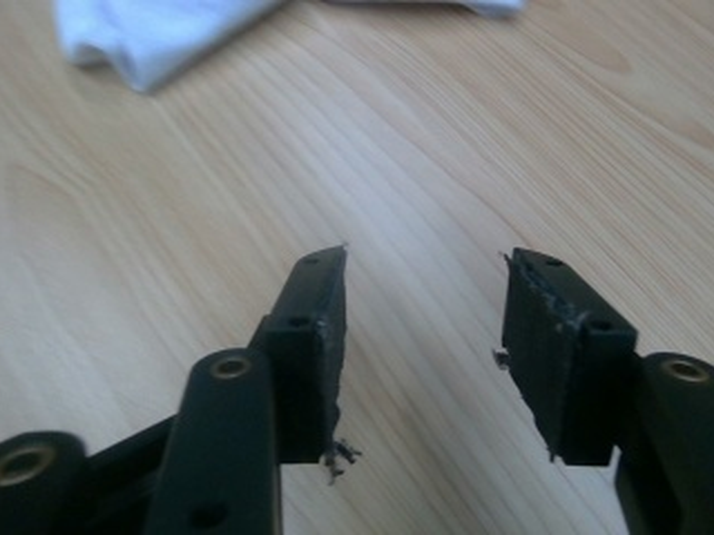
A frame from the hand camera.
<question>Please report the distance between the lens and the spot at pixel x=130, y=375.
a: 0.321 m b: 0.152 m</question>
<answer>b: 0.152 m</answer>
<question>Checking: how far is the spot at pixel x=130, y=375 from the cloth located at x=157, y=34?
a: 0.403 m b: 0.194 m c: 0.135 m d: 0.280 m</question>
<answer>c: 0.135 m</answer>
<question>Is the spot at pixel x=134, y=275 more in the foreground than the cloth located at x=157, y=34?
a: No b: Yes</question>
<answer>b: Yes</answer>
